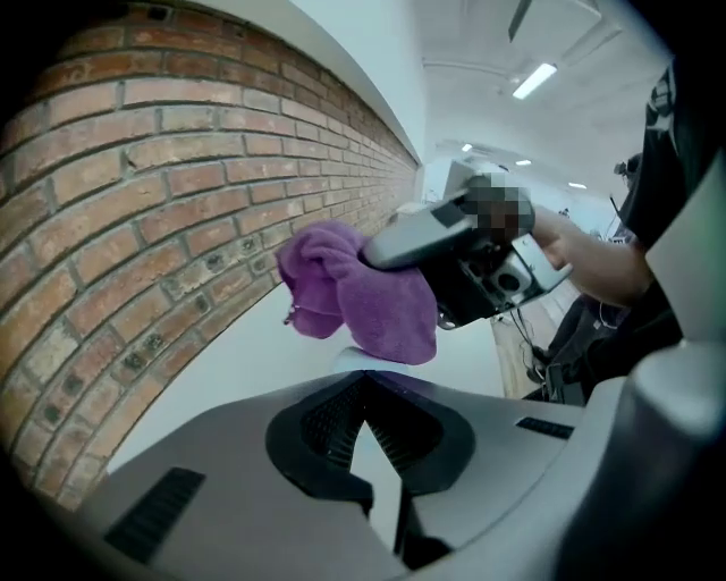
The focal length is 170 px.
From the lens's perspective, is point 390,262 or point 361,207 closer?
point 390,262

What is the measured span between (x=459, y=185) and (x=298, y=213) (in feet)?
1.617

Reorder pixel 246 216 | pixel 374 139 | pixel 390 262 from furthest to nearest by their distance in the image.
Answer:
pixel 374 139 → pixel 246 216 → pixel 390 262

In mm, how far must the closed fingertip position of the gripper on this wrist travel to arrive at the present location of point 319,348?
252

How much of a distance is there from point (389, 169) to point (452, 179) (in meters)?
1.535

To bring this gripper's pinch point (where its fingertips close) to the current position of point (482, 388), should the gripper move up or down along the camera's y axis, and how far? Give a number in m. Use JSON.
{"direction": "down", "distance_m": 0.135}

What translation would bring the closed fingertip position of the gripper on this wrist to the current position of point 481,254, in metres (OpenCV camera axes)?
(0.101, -0.085, 0.027)

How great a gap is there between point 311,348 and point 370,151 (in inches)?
43.60

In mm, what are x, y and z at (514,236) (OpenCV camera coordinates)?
(116, -40, 103)

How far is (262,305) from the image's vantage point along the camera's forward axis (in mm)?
421

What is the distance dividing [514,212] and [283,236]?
51.4 cm

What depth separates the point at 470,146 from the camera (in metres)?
2.641

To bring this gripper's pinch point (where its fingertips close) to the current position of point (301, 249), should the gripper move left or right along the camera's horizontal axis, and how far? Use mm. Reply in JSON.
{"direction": "left", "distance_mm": 51}

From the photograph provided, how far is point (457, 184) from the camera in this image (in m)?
0.135

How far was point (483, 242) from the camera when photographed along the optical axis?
128mm

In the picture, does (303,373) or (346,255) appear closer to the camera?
(346,255)

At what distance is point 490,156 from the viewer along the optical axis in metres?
2.611

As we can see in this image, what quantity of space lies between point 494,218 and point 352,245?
0.114 meters

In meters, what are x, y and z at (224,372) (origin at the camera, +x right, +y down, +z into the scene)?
(-0.269, 0.163, 0.264)

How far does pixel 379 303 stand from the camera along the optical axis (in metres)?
0.102

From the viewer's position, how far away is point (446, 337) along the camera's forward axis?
1.182 ft

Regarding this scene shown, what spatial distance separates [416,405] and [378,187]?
1371 mm

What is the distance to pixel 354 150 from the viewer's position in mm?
708

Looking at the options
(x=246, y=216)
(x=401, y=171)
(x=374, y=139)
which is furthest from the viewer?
(x=401, y=171)

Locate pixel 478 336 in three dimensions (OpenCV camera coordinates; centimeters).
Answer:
(28.0, 11.4, 36.2)

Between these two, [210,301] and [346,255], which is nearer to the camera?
[346,255]

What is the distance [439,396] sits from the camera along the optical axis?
0.069m
